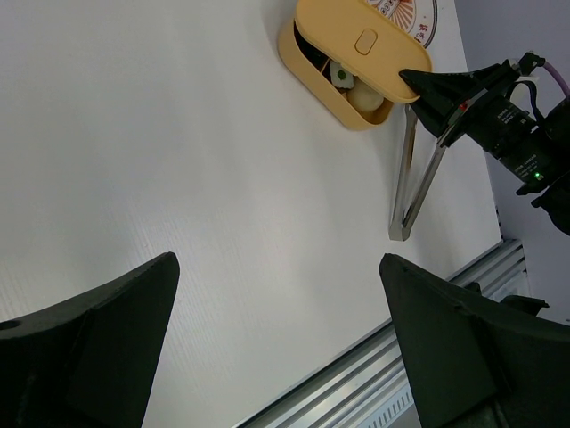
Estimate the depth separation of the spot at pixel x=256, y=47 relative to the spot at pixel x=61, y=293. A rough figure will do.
roughly 12 cm

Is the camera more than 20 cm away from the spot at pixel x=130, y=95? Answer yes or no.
yes

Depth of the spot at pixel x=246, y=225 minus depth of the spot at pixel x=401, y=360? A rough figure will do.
roughly -14 cm

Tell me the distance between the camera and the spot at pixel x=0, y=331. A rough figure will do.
roughly 7 cm

